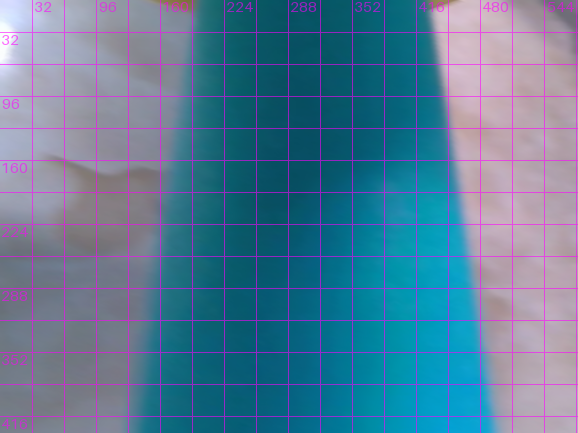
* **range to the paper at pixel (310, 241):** 4.4 cm
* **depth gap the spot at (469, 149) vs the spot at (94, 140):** 16.1 cm
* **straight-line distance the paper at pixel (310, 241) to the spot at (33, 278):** 10.9 cm
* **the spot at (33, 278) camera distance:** 13.0 cm
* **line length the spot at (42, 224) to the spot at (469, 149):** 25.3 cm
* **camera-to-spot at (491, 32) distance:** 38.1 cm
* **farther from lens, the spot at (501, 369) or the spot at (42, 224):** the spot at (501, 369)
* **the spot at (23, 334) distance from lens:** 12.6 cm
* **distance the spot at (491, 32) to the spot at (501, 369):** 25.6 cm
